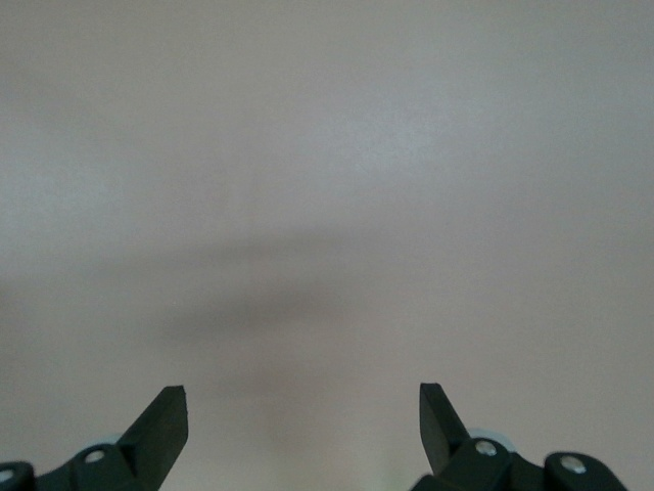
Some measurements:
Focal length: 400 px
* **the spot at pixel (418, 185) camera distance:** 57.8cm.
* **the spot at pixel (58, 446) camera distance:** 66.7cm.
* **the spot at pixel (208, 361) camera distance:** 63.3cm.
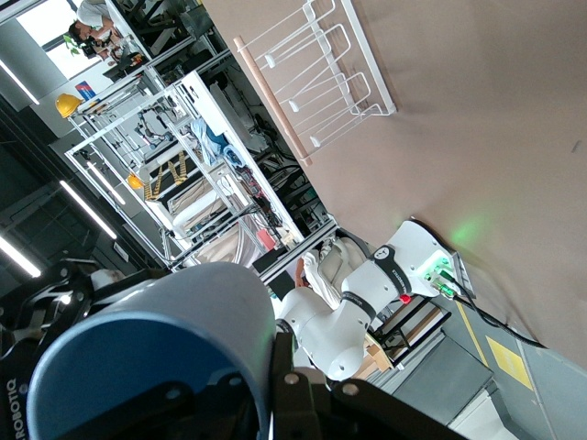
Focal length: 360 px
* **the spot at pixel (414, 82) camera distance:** 56.8cm.
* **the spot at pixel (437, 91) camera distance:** 53.5cm.
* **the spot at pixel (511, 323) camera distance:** 80.3cm.
